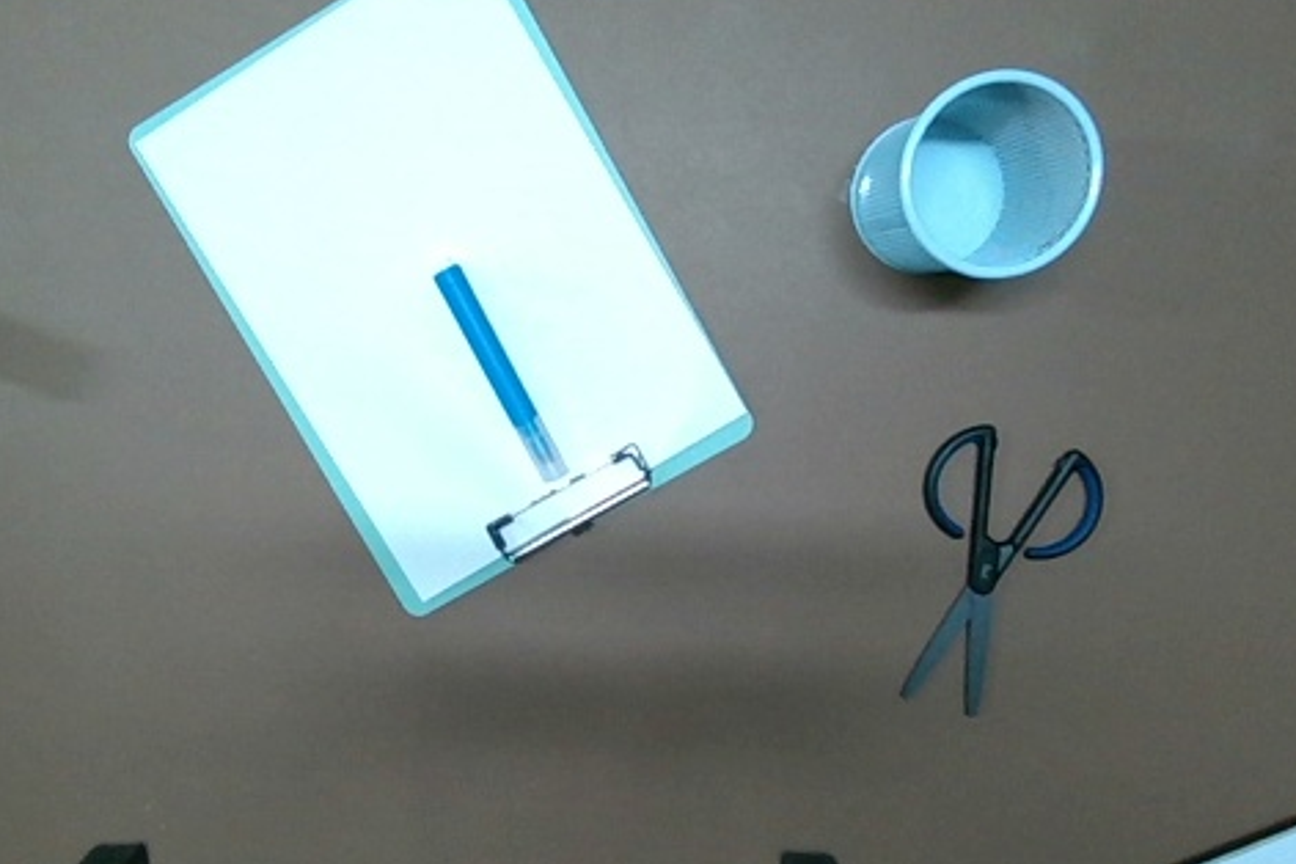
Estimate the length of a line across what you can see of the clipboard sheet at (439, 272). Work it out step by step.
Physical size ~ 22.2 cm
Endpoints: (264, 370), (618, 173)
Size in pixels = sqrt((618 - 264)**2 + (370 - 173)**2) = 405 px
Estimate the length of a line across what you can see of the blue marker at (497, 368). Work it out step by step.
Physical size ~ 12.6 cm
Endpoints: (446, 271), (555, 478)
Size in pixels = sqrt((555 - 446)**2 + (478 - 271)**2) = 234 px
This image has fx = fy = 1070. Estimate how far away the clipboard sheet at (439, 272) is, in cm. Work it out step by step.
Distance = focal length * physical size / size in pixels = 1070 * 22.2 / 405 = 58.7 cm
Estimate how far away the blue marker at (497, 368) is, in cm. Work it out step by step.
Distance = focal length * physical size / size in pixels = 1070 * 12.6 / 234 = 57.6 cm
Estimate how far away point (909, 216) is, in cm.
47.6
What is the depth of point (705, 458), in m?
0.589
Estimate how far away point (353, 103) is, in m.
0.570
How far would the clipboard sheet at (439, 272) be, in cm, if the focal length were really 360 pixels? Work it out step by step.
Distance = focal length * physical size / size in pixels = 360 * 22.2 / 405 = 19.7 cm
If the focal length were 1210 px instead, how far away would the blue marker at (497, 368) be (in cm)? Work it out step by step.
Distance = focal length * physical size / size in pixels = 1210 * 12.6 / 234 = 65.2 cm
